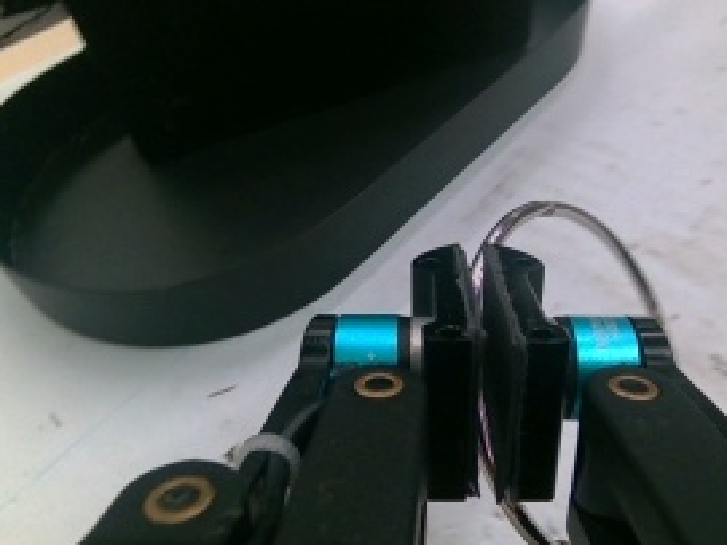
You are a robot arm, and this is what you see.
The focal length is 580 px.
- Say which is nearer to the lens: the spot at pixel [594, 178] or the spot at pixel [594, 495]. Tell me briefly.
- Should be the spot at pixel [594, 495].
- Work out how far the spot at pixel [250, 84] is from the camera's viewpoint. Tell me briefly.
- 24.6 cm, roughly.
- checking depth order, the spot at pixel [312, 484] or the spot at pixel [712, 267] nearer the camera? Tell me briefly.
- The spot at pixel [312, 484], it seems.
- distance from camera to the spot at pixel [371, 71]? Answer in a sentence.
- It's 26.3 cm away.
